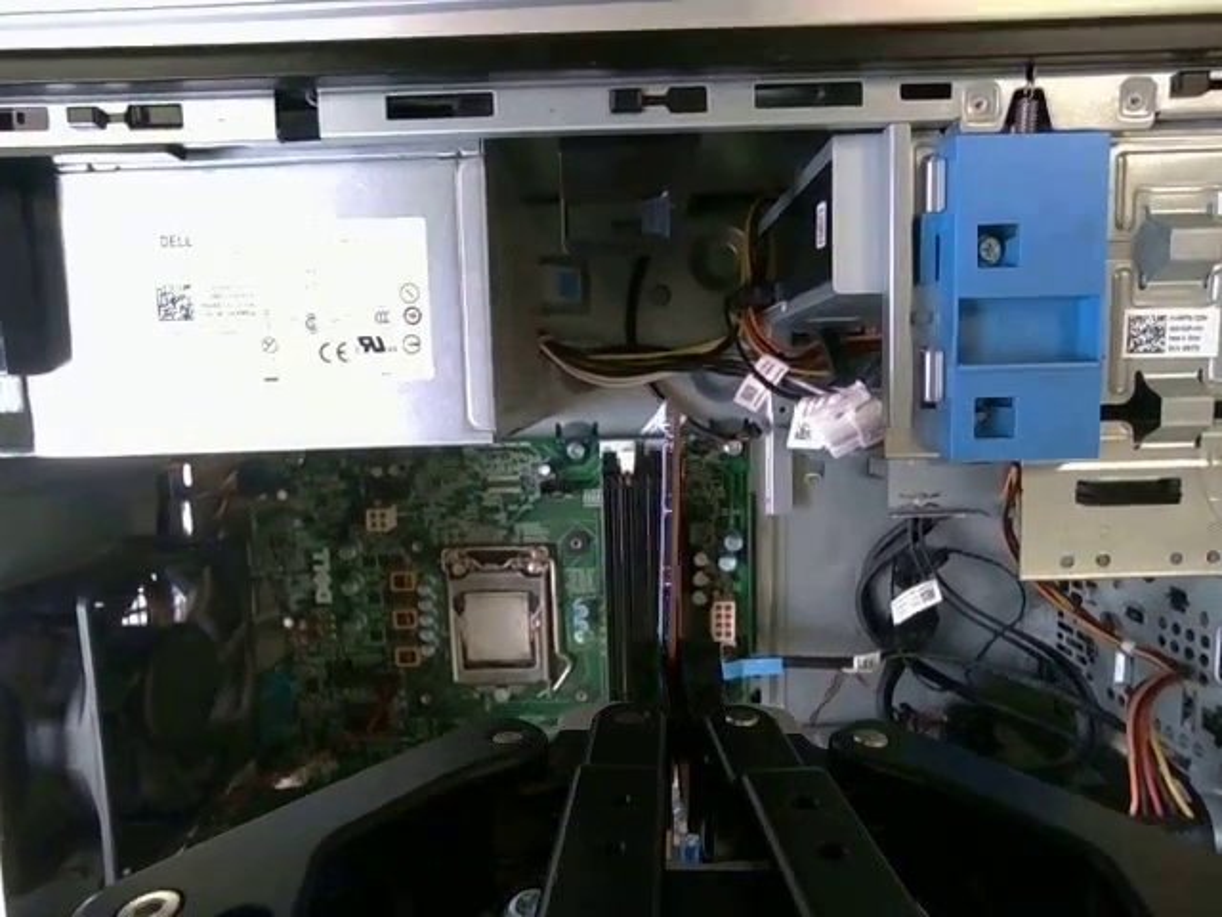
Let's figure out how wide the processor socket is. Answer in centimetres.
roughly 5 centimeters
